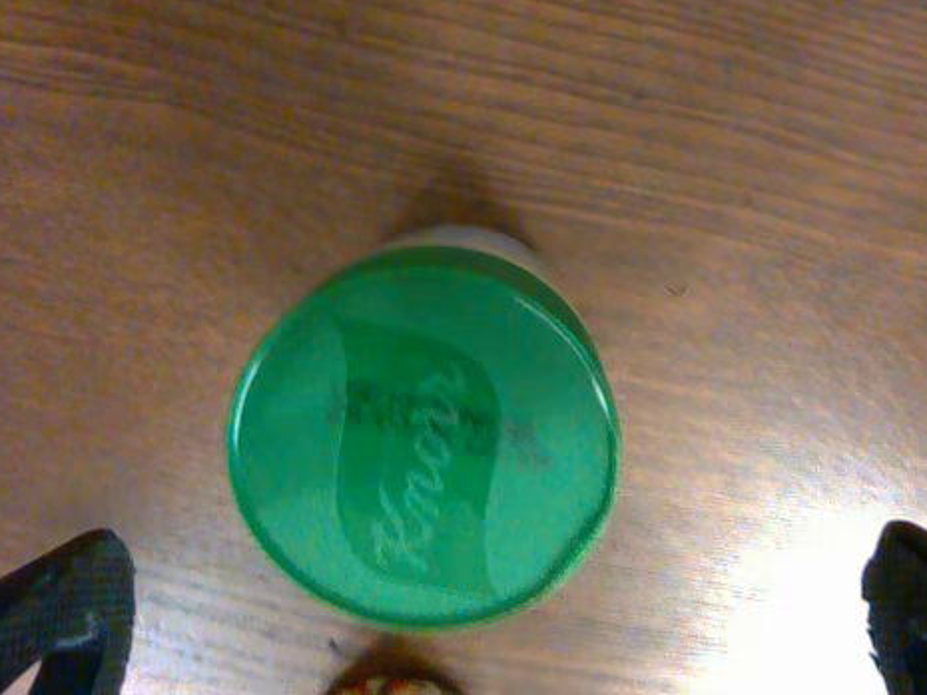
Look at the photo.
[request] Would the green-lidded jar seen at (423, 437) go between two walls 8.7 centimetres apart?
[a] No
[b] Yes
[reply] b
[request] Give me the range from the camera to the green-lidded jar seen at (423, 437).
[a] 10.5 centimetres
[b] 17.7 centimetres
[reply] a
